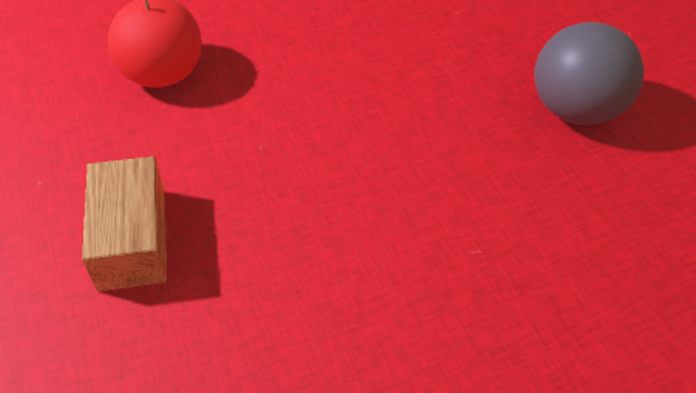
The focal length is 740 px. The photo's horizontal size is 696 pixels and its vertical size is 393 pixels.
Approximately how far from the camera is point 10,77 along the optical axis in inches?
20.08

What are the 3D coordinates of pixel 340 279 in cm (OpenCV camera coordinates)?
(-0.5, 4.8, 42.6)

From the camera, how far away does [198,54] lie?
49.4 cm

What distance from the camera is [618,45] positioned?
0.46 meters

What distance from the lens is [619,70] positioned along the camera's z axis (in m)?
0.45

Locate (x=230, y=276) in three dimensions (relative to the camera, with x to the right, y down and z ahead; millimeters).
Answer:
(-68, 46, 424)

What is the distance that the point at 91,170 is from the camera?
42.0cm

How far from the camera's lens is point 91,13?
21.79 inches

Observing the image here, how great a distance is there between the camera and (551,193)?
0.47 m

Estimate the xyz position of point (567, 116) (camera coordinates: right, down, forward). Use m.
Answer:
(0.140, -0.052, 0.477)

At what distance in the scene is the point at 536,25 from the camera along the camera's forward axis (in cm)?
56.1

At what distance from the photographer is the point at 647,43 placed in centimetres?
55.3
